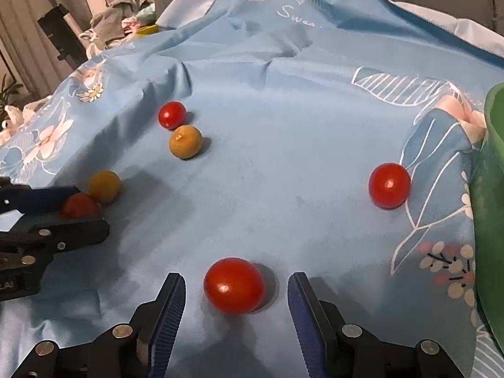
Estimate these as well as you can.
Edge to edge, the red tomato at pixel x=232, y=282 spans 2.8 centimetres.
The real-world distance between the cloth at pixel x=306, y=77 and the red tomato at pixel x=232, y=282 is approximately 20.0 centimetres.
